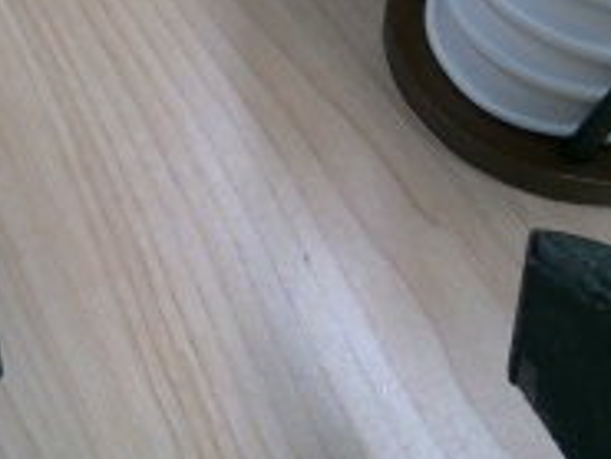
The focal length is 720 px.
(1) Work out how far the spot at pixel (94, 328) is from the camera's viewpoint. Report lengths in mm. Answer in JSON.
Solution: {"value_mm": 173}
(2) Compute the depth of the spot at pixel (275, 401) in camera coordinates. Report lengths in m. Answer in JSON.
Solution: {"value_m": 0.168}
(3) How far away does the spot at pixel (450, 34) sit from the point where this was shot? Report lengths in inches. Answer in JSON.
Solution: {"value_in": 7.4}
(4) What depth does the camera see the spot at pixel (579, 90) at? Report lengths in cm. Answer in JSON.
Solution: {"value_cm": 17.1}
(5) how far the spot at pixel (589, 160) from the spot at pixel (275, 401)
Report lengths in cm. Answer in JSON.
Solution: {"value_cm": 9.6}
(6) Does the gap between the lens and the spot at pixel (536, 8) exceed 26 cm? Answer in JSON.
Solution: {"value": false}
